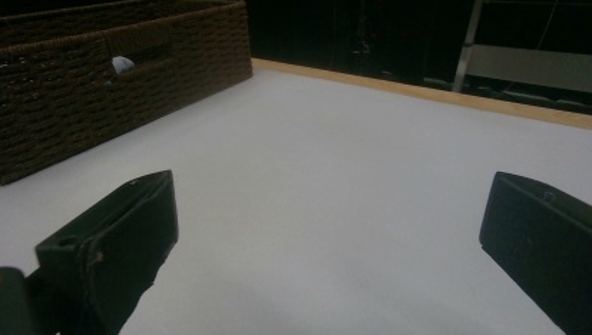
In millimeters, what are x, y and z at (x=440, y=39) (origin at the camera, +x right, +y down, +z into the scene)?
(777, -688, 1658)

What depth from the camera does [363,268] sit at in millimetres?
216

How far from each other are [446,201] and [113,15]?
0.622 meters

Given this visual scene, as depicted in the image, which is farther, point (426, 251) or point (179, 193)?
point (179, 193)

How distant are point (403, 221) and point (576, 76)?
1.629 meters

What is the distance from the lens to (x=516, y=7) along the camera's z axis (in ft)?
4.746

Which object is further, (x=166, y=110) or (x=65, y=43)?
(x=166, y=110)

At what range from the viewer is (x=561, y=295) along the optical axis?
6.7cm

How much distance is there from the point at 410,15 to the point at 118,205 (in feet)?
6.364

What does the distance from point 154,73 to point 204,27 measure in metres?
0.101

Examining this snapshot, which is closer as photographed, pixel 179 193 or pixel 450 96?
pixel 179 193

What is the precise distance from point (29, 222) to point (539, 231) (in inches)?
13.82

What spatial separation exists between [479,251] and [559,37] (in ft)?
5.740

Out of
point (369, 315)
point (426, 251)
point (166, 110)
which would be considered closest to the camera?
point (369, 315)

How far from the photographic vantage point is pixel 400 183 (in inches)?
11.37

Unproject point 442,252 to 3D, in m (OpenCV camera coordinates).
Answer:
(0.106, 0.062, 0.224)

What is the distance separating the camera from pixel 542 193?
7.3cm

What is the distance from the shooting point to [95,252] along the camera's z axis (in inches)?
2.21

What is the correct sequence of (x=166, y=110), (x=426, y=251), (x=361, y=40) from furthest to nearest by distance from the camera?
(x=361, y=40), (x=166, y=110), (x=426, y=251)

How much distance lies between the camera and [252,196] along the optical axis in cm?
28.4

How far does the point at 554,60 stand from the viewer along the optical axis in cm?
135.3

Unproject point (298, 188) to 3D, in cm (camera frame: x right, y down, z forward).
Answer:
(0.3, 1.9, 29.1)

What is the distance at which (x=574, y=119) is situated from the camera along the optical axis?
1.346 ft
